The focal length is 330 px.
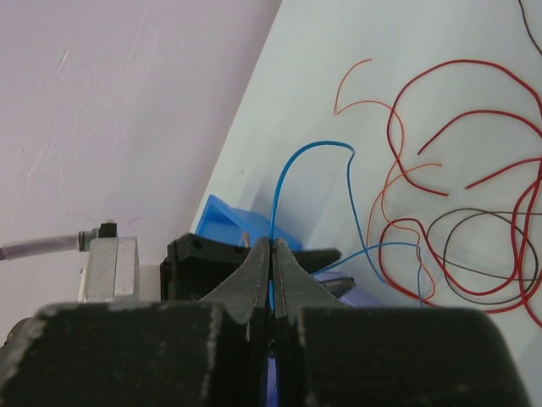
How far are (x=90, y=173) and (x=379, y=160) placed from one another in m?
0.545

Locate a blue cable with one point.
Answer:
(279, 183)

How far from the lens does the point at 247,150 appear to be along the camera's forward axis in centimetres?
68.8

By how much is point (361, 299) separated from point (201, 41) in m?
0.579

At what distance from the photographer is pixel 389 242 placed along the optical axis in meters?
0.437

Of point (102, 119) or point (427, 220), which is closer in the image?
point (427, 220)

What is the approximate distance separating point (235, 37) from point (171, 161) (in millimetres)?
302

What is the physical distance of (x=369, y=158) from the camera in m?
0.480

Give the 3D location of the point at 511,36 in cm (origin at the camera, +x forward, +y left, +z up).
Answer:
(37.4, -27.0, 19.3)

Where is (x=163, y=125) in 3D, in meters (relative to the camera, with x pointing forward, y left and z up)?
(0.693, 0.235, 0.169)

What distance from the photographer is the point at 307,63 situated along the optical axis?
1.981 ft

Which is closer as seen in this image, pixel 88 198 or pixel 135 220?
pixel 88 198

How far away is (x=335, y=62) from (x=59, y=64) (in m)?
0.464

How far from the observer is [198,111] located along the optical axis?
2.388ft

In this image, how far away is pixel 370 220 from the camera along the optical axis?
46.3 cm

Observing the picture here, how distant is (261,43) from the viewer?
2.448ft

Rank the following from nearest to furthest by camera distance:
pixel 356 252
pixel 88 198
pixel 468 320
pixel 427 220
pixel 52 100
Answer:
pixel 468 320 < pixel 427 220 < pixel 356 252 < pixel 52 100 < pixel 88 198

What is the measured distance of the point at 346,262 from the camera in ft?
1.571
